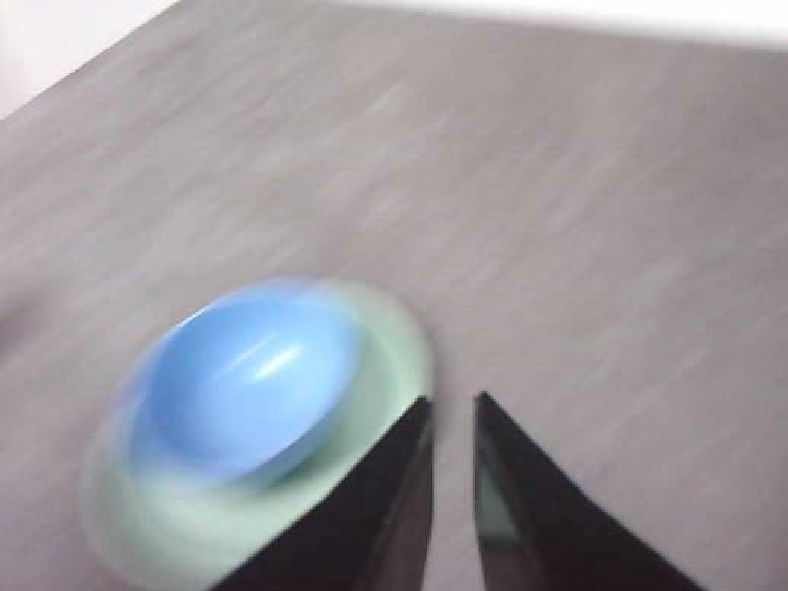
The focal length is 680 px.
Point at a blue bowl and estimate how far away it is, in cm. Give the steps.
Position in the image: (236, 393)
Opposite edges: (131, 384), (347, 384)
Apparent size = 347 − 131 = 216 px
True size ≈ 13.3 cm
Distance from the camera = focal length × true size ÷ apparent size = 680 × 13.3 ÷ 216 = 41.9 cm
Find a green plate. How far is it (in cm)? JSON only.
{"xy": [172, 544], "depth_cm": 41.1}
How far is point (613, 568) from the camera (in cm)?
7.1
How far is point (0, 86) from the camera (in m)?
1.390
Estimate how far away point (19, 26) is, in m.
1.329
